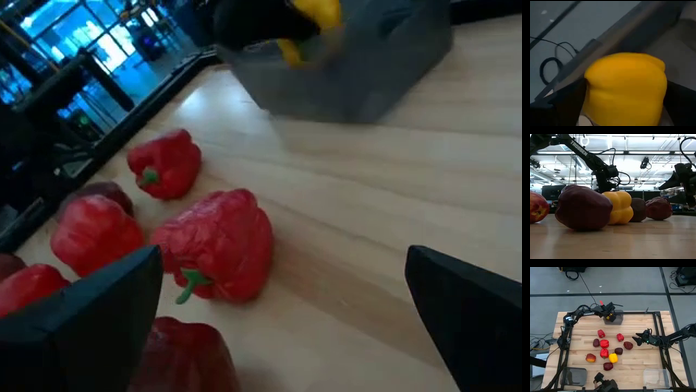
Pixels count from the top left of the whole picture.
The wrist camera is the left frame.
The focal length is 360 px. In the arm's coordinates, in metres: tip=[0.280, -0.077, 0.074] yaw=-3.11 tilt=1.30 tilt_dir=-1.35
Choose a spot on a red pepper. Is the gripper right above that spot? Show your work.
Red pepper: at (213, 246)
Spot straight below the gripper: (389, 371)
Error right in the image ≈ -0.065 m
Error up in the image ≈ 0.068 m
Image right, in the arm's axes = (cos(yaw), sin(yaw)) = (cos(-3.11), sin(-3.11)) = (-1.000, -0.032)
Image up, in the arm's axes = (-sin(yaw), cos(yaw)) = (0.032, -1.000)
Move = error right × image right + error up × image up = -0.065 × (-1.000, -0.032) + 0.068 × (0.032, -1.000) = (0.067, -0.066) m
Target = tip + move = (0.280, -0.077) + (0.067, -0.066) = (0.347, -0.143) m
Length of the move = √(0.067² + (-0.066)²) = 0.094 m
Lined up (within 0.02 m)? 0.094 ≥ 0.02, so no
